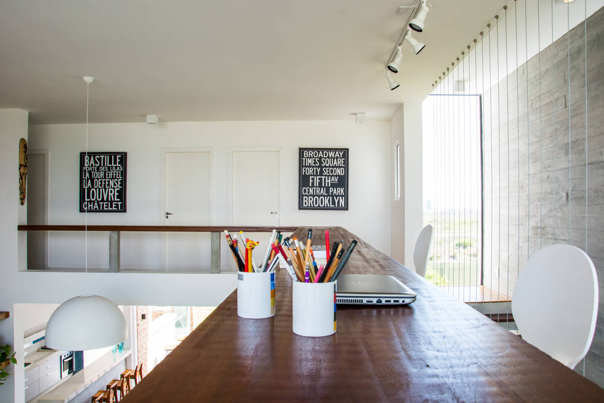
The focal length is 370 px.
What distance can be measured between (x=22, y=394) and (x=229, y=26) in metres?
5.26

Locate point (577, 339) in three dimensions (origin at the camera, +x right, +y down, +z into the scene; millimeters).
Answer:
(627, 313, 848)

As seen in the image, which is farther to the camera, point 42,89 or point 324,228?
point 42,89

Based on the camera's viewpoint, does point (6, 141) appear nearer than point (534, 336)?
No

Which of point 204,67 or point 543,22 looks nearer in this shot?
point 543,22

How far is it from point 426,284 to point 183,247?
16.1 feet

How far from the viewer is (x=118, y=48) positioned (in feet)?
9.86

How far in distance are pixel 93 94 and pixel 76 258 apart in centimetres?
267

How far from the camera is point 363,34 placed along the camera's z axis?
9.06ft

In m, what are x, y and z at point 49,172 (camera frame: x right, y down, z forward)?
(-3.84, -0.44, 5.69)

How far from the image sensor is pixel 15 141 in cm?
484

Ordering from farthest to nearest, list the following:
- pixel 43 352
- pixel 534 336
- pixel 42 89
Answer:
1. pixel 43 352
2. pixel 42 89
3. pixel 534 336

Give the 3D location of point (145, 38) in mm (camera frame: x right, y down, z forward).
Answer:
(-1185, -1233, 2832)

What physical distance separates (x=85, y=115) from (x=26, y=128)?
0.73 meters

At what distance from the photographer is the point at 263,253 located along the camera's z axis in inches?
224

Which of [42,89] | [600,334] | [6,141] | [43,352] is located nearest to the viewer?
[600,334]

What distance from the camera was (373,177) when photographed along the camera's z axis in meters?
5.41

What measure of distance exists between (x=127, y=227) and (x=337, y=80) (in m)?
2.91

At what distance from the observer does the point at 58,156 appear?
18.7 feet

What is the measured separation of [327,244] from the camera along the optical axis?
0.80 m

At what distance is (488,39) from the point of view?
290 cm

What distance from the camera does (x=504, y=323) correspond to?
10.9ft

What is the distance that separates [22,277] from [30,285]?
0.52ft
